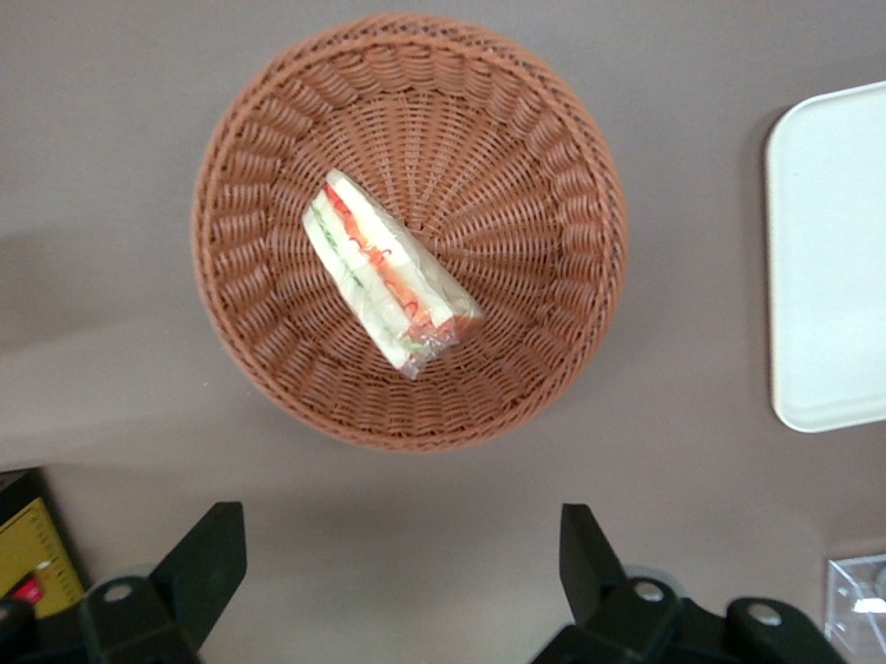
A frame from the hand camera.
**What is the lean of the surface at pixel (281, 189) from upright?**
90°.

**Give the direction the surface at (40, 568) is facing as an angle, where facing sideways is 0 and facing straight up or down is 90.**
2°.

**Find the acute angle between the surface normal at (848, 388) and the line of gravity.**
0°.

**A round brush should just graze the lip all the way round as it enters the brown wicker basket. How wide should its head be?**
27 cm.

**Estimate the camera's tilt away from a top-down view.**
17°.

